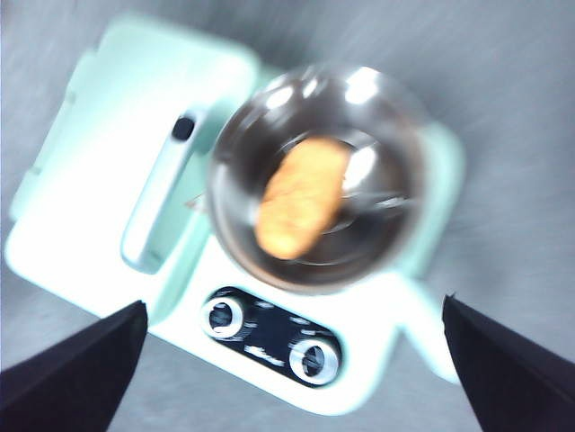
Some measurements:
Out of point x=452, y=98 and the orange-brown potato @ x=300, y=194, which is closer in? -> The orange-brown potato @ x=300, y=194.
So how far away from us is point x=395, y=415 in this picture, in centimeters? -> 37.4 centimeters.
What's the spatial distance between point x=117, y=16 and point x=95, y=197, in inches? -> 10.3 inches.
